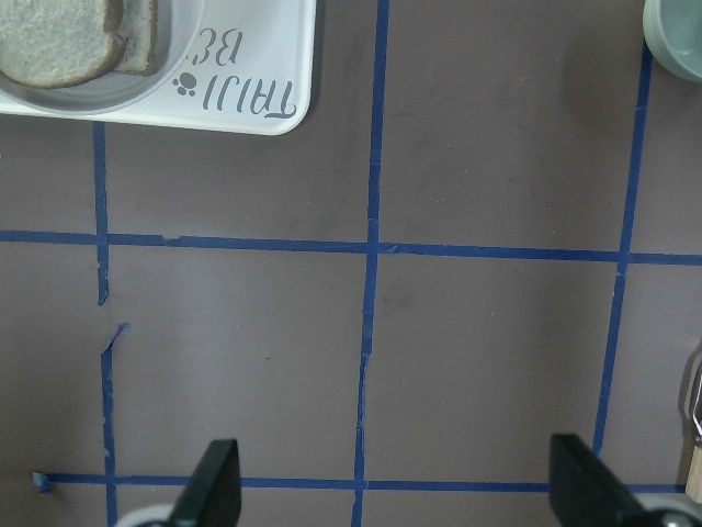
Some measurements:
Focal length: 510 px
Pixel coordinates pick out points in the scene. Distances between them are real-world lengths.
the point at (193, 328) distance from the point at (396, 47)	31.1 cm.
depth reading for the point at (193, 328)	47.5 cm.
camera depth of the point at (162, 316)	47.1 cm.
direct distance the point at (638, 156)–the point at (359, 425)	36.2 cm.
the point at (202, 198) camera depth	45.6 cm.
depth to the point at (359, 425)	49.8 cm.
the point at (195, 387) range from camera	48.4 cm.
